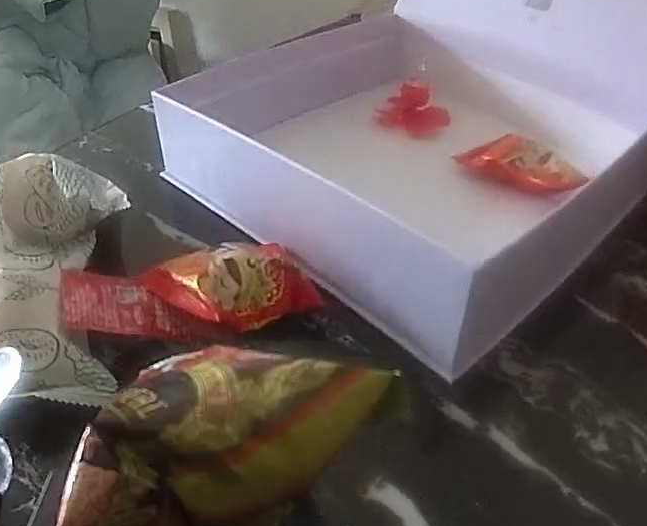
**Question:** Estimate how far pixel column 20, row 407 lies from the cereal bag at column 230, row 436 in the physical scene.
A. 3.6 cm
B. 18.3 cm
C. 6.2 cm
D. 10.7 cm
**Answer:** B

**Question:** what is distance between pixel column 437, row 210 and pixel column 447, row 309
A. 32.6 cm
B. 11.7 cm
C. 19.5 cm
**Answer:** B

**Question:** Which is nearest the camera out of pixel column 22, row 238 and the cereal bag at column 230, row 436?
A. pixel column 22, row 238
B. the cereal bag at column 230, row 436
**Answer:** B

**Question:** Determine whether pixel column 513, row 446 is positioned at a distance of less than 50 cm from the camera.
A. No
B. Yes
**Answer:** B

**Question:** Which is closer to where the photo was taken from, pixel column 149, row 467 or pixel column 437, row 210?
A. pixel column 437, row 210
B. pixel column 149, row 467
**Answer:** B

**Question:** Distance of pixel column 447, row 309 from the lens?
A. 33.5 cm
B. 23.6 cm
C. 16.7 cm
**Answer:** B

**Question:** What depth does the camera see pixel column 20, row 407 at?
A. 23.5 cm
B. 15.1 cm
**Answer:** A

